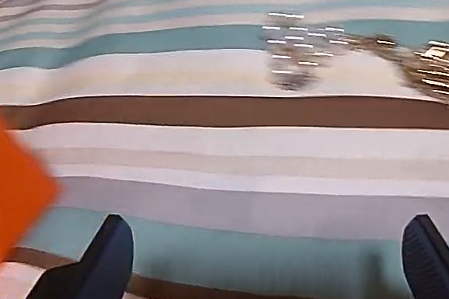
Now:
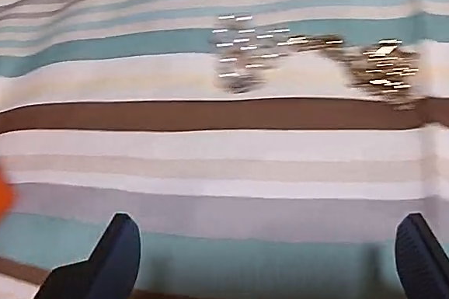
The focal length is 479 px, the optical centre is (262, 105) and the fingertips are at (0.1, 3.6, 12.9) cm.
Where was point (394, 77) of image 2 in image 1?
[446, 79]
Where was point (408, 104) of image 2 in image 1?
out of view
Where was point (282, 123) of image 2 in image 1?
[338, 121]
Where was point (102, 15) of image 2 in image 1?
[144, 9]
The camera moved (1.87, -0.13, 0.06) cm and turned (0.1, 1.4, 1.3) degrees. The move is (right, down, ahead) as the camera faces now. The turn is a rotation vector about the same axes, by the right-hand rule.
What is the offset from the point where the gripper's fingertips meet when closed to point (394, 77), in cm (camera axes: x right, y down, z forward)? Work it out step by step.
In image 1: (446, 79)
Lens distortion: too large to triangulate
Depth: about 20.1 cm
Right of the camera: about 5.7 cm
Down from the camera: about -1.2 cm
Offset = (right, down, depth) - fingertips = (5.7, -1.2, 20.1) - (0.1, 3.6, 12.9) = (5.6, -4.8, 7.2) cm
Between the fingers? no
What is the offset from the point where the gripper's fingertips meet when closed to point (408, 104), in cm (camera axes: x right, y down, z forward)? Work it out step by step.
In image 1: out of view, so can't triangulate
Depth: about 18.9 cm
Right of the camera: about 6.0 cm
Down from the camera: about -0.1 cm
Offset = (right, down, depth) - fingertips = (6.0, -0.1, 18.9) - (0.1, 3.6, 12.9) = (5.9, -3.7, 6.0) cm
Between the fingers? no
